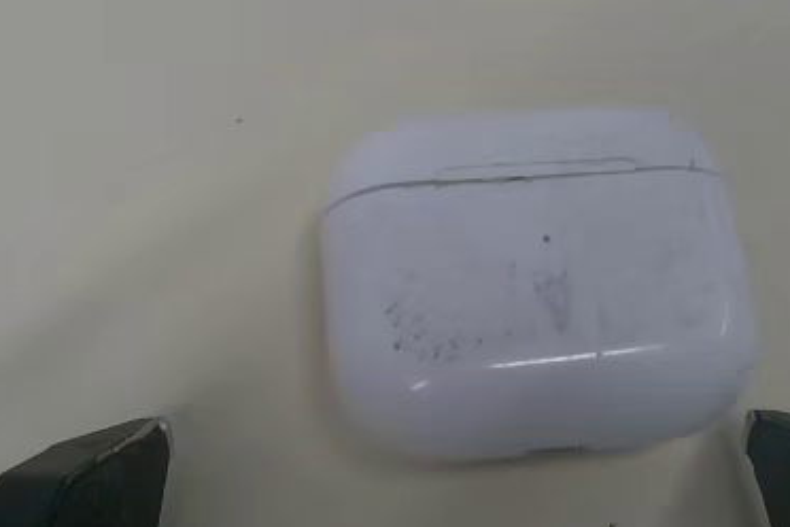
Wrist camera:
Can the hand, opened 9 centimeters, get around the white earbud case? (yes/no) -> Yes
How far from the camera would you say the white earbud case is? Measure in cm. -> 8.8 centimeters
